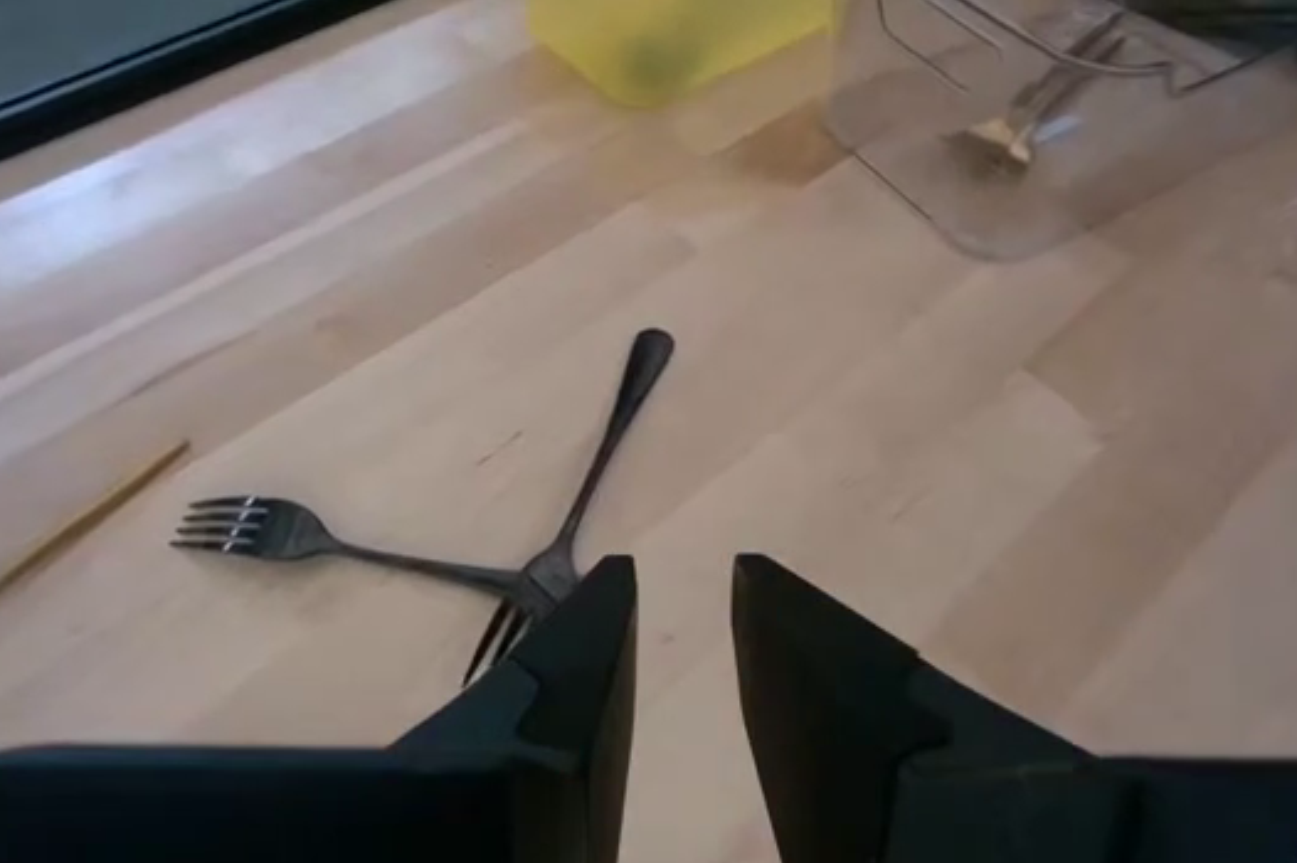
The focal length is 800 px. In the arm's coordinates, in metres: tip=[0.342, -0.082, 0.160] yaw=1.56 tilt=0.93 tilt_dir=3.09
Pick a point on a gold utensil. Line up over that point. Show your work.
Gold utensil: at (53, 541)
Where the gripper would land: (610, 806)
Error right in the picture: about -0.211 m
Error up in the picture: about 0.092 m
Picture right, in the arm's axes = (cos(yaw), sin(yaw)) = (cos(1.56), sin(1.56)) = (0.011, 1.000)
Picture up, in the arm's axes = (-sin(yaw), cos(yaw)) = (-1.000, 0.011)
Move = error right * picture right + error up * picture up = -0.211 * (0.011, 1.000) + 0.092 * (-1.000, 0.011) = (-0.094, -0.210) m
Goal = tip + move = (0.342, -0.082) + (-0.094, -0.210) = (0.248, -0.292) m
Distance to move = sqrt((-0.094)^2 + (-0.210)^2) = 0.230 m
Lined up already (within 0.02 m)? 0.230 >= 0.02, so no
